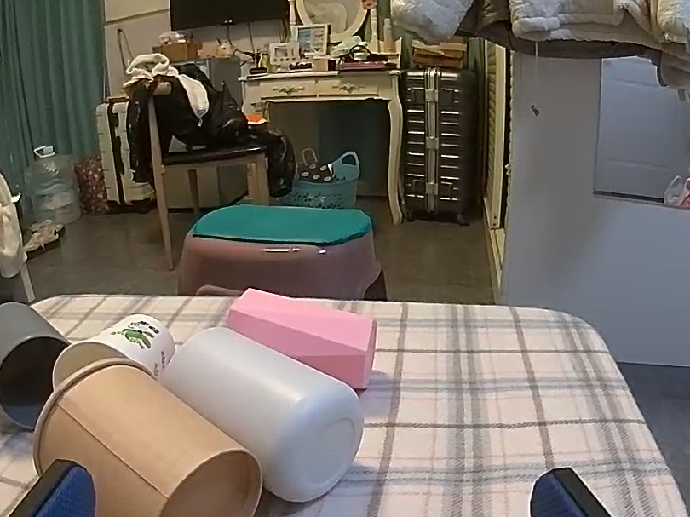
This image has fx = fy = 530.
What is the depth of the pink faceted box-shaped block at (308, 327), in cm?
37.4
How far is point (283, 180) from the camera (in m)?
1.868
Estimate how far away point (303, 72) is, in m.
2.225
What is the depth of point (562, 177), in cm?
107.9
